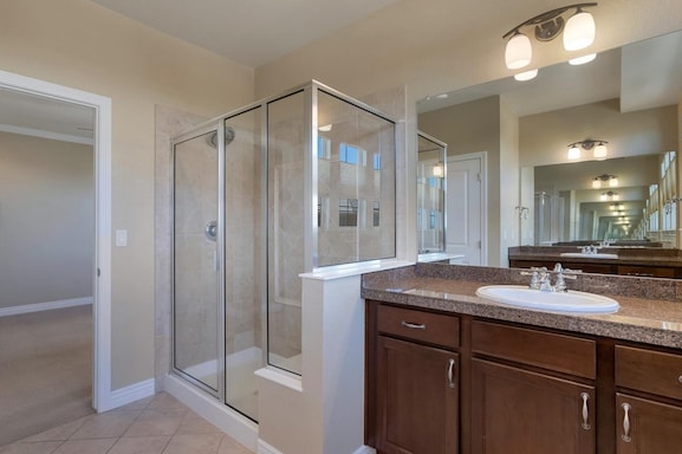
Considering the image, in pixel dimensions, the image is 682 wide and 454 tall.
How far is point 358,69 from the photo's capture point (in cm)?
239

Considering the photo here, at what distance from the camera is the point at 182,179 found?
2.61 meters

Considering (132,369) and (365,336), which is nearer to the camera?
(365,336)

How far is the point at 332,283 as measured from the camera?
5.13ft

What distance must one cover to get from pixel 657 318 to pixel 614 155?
2.74 ft

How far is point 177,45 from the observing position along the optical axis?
2.61m

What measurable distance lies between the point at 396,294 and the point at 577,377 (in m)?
0.73

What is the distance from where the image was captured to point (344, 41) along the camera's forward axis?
8.10 ft

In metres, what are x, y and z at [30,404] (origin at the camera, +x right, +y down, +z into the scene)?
(-2.16, 1.24, 2.26)

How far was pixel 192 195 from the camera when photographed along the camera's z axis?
103 inches

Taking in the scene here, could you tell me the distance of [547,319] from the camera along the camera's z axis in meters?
1.25

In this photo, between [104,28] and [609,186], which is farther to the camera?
[104,28]

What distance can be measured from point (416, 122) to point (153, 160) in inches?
76.6

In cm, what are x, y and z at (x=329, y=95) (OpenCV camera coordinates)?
(-7, -72, 181)

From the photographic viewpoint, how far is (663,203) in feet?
4.99

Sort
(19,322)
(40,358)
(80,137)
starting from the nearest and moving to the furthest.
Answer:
1. (40,358)
2. (19,322)
3. (80,137)

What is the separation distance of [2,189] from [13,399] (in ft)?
11.6

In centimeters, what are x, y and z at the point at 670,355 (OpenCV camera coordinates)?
(101, 39, 106)

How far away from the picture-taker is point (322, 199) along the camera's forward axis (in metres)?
1.93

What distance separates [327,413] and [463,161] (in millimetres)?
1568

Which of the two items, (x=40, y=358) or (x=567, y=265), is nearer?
(x=567, y=265)

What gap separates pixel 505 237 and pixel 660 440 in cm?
102

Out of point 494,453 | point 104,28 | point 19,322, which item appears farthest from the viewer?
point 19,322
